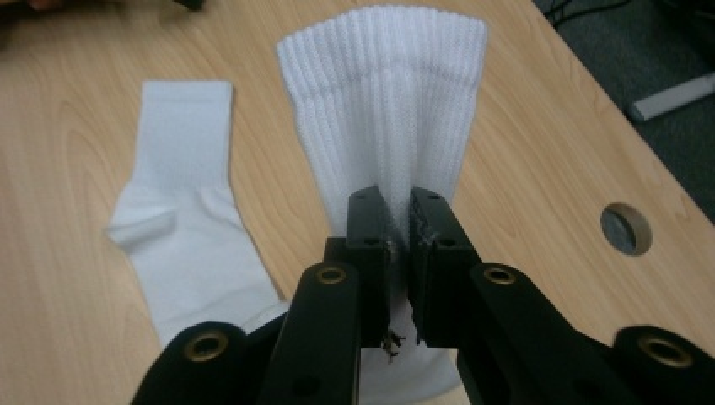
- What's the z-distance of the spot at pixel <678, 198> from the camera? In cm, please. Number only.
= 35
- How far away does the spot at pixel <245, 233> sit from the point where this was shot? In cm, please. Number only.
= 27
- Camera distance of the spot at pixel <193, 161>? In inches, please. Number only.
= 11
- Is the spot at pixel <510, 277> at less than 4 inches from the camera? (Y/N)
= Y
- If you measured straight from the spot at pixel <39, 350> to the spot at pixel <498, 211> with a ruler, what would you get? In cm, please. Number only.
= 34
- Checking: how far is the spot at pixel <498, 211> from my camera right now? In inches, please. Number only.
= 12
